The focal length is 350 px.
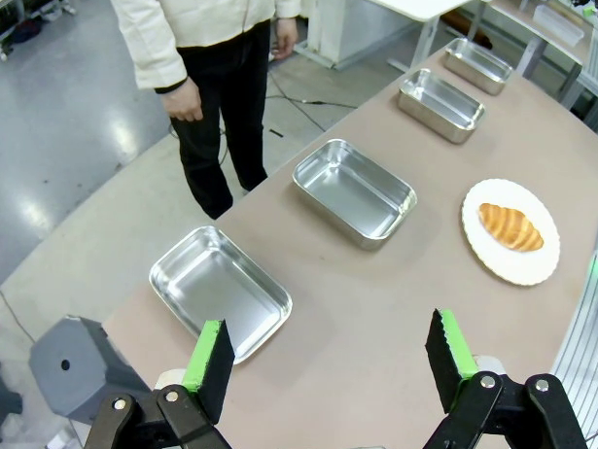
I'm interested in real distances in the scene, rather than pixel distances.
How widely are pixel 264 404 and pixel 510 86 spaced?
3.238ft

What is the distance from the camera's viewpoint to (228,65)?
33.64 inches

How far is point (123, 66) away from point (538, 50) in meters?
2.809

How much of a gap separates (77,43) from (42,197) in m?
1.825

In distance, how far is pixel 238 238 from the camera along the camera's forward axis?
55.2 centimetres

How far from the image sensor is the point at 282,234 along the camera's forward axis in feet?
1.835

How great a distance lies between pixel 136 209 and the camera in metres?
1.634

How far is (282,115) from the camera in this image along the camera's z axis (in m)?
1.962

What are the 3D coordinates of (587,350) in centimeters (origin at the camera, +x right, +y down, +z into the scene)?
(67.6, 29.1, 58.6)

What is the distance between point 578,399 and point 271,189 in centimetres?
80.2

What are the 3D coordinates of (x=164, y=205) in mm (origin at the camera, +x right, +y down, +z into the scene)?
(-659, -95, 1648)

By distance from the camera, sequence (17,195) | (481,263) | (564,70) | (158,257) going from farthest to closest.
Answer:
(564,70) → (17,195) → (158,257) → (481,263)

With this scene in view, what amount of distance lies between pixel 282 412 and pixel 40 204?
191.3 centimetres

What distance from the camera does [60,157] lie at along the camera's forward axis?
1788mm

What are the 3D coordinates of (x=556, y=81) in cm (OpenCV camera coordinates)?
(246.0, -139.3, 253.5)

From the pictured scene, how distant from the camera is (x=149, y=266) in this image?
1.488 m

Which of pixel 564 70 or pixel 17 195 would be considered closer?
pixel 17 195

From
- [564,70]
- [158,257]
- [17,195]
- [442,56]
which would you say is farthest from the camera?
[564,70]

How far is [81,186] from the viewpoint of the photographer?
5.552ft

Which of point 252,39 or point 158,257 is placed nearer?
point 252,39

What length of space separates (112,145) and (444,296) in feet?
6.433

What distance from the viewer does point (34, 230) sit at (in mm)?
1540
